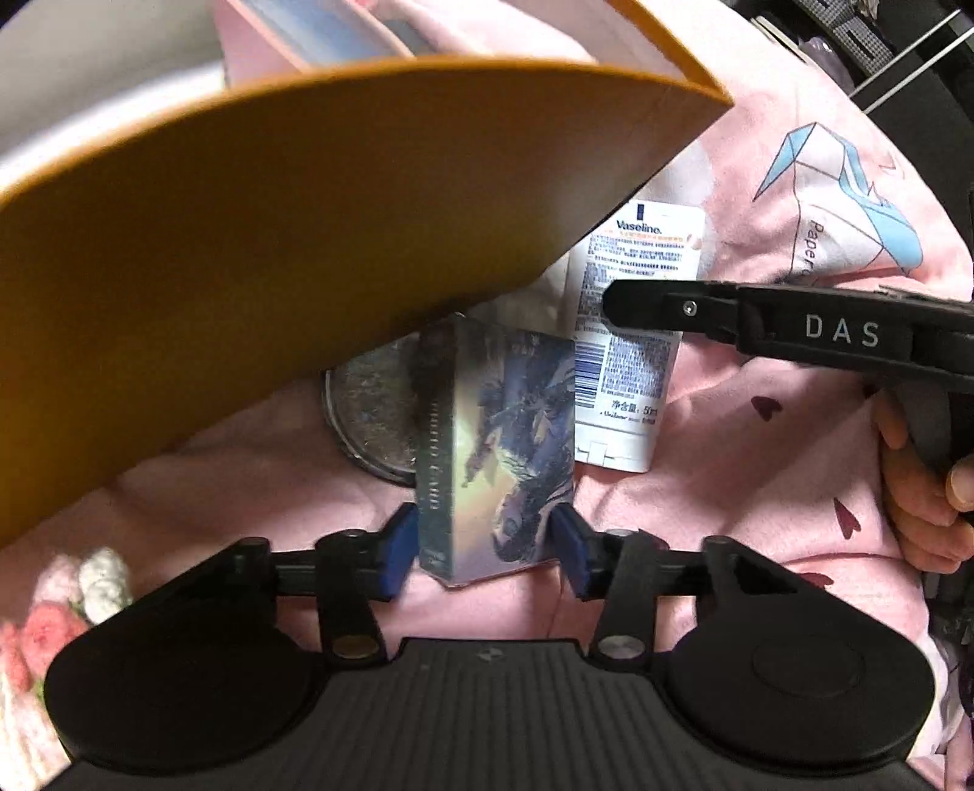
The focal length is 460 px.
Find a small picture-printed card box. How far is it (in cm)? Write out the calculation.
Location: (500, 451)
Endpoints: (493, 578), (495, 323)
Size in pixels = sqrt((495 - 493)^2 + (578 - 323)^2) = 255 px
True size: about 8.8 cm
Distance = focal length * true size / size in pixels = 460 * 8.8 / 255 = 15.9 cm
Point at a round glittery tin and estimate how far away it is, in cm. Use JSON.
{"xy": [372, 414], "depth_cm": 16.3}
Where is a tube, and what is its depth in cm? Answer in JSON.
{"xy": [634, 378], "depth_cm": 17.3}
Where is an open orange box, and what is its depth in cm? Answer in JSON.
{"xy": [274, 256], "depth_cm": 7.2}
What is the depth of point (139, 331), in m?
0.063
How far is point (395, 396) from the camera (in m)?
0.166
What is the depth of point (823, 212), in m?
0.153
